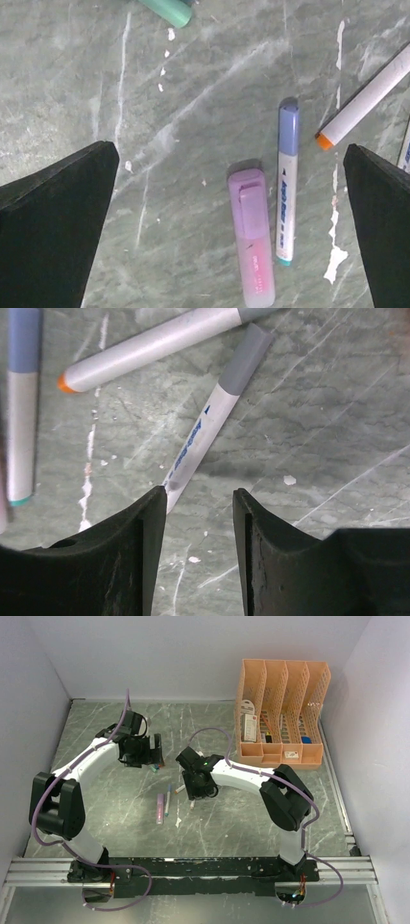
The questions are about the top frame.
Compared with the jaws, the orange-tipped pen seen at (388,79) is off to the right.
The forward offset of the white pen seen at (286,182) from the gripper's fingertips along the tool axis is 0.050 meters.
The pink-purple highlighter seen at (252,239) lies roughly 0.144 meters from the fingertips.
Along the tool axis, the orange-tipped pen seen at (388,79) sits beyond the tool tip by 0.097 meters.
